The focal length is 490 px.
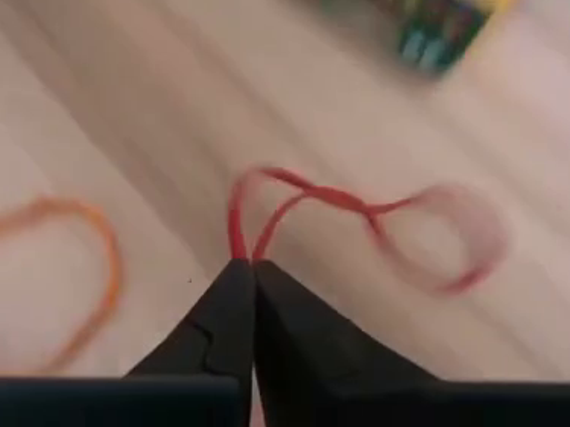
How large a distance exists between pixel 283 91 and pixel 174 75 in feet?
0.13

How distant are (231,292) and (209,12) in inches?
4.96

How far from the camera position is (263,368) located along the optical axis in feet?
0.28

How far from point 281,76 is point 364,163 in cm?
4.1

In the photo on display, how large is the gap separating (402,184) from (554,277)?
0.05 m

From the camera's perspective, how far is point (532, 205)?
167mm

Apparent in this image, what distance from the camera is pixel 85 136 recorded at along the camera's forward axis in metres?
0.15

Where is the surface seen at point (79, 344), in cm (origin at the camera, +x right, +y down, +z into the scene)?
(-5.9, 3.8, 13.6)

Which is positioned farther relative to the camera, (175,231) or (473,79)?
(473,79)

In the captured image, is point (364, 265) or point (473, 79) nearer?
point (364, 265)

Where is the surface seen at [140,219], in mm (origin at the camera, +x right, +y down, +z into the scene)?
(-45, 2, 149)

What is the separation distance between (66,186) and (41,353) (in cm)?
5.1

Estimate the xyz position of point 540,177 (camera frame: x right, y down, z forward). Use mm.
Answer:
(81, -12, 170)

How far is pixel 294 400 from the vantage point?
0.07 m

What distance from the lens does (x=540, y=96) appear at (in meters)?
0.18

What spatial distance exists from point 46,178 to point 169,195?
4.1 cm

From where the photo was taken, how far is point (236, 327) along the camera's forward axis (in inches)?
2.87

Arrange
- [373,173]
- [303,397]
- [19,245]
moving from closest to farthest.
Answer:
[303,397]
[19,245]
[373,173]

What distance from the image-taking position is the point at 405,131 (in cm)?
17.0

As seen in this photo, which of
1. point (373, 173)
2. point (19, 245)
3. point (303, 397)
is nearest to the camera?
point (303, 397)

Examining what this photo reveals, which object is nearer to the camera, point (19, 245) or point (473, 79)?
point (19, 245)

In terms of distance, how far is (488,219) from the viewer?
16.4 cm

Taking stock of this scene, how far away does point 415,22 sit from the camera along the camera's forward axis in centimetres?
17.4
